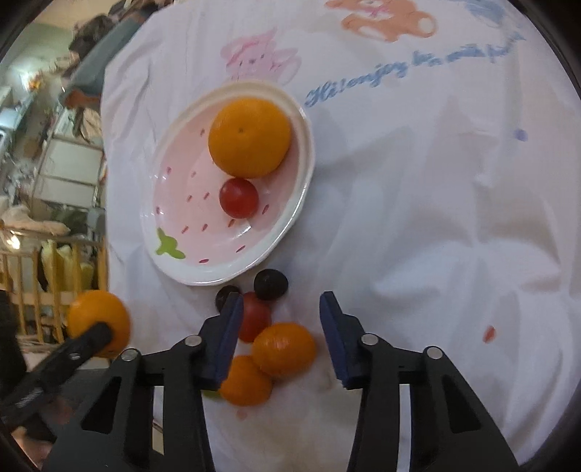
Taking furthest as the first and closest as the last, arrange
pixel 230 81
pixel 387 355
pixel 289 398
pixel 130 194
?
1. pixel 130 194
2. pixel 230 81
3. pixel 289 398
4. pixel 387 355

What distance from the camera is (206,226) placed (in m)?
0.20

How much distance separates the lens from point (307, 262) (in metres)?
0.15

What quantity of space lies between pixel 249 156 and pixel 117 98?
1.427 feet

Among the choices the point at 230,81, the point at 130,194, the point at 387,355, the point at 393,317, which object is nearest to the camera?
the point at 387,355

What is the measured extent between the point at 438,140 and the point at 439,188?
3.4 cm

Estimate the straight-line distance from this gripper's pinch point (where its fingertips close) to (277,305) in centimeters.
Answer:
3.3

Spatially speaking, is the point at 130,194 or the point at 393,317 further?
the point at 130,194

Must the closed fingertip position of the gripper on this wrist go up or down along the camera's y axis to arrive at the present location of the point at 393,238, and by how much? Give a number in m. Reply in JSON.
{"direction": "up", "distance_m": 0.038}

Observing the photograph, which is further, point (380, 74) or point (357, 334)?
point (380, 74)

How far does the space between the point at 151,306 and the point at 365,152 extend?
0.26 m

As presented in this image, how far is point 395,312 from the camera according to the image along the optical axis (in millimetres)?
114

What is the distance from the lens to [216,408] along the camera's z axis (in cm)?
16.1

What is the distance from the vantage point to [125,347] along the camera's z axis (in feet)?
0.44

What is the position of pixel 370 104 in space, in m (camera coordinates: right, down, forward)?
(0.067, -0.103, 0.135)

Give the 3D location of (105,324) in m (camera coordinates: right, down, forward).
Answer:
(-0.129, 0.060, 0.117)

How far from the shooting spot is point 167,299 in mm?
209

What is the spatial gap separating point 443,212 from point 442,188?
15mm

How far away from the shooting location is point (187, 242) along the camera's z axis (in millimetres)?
207

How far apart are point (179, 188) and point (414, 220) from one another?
226 millimetres

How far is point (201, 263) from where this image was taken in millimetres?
187

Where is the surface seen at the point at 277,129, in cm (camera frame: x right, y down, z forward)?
(-0.3, -7.8, 14.2)

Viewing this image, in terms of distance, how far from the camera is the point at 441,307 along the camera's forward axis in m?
0.10

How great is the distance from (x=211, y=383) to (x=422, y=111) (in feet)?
0.63

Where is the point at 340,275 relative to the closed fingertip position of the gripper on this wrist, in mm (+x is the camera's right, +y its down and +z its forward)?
(36, -15, 7)

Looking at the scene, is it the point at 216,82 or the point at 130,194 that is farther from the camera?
the point at 130,194

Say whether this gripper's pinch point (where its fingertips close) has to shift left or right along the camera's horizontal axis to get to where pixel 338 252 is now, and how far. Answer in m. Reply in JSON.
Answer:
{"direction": "right", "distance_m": 0.035}
